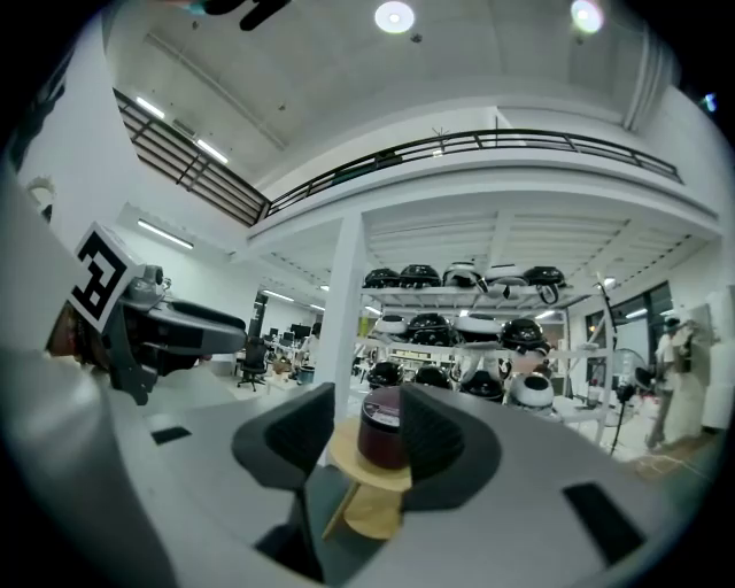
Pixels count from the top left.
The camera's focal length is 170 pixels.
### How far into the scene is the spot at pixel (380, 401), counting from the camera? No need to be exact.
about 56 centimetres

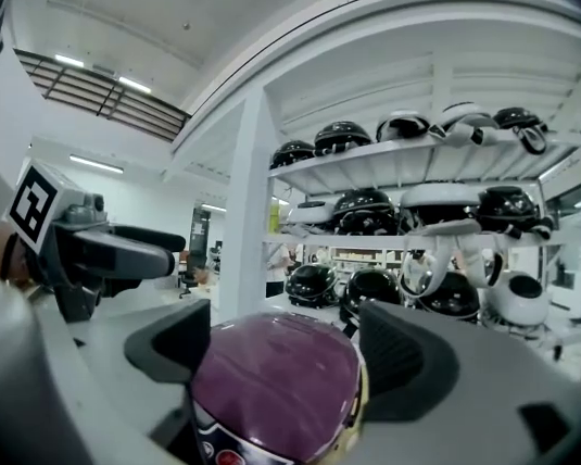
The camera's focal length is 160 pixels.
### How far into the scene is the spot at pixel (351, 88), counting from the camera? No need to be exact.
about 121 centimetres

